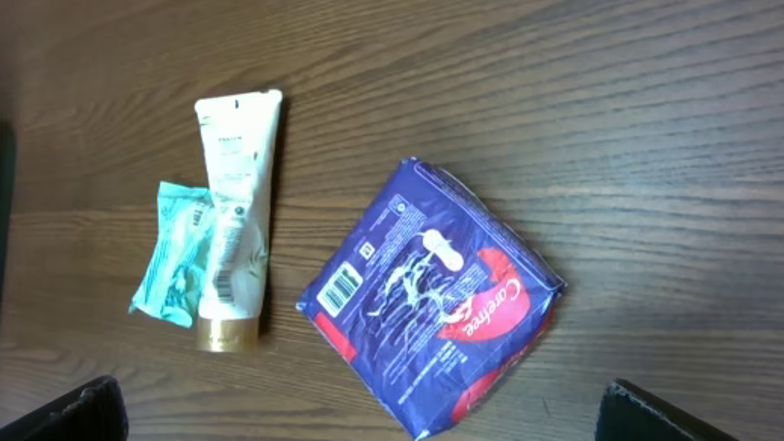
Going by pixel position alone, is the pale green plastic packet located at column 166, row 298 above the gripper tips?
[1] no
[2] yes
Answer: [2] yes
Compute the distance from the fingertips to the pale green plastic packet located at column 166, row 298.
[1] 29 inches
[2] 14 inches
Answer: [2] 14 inches
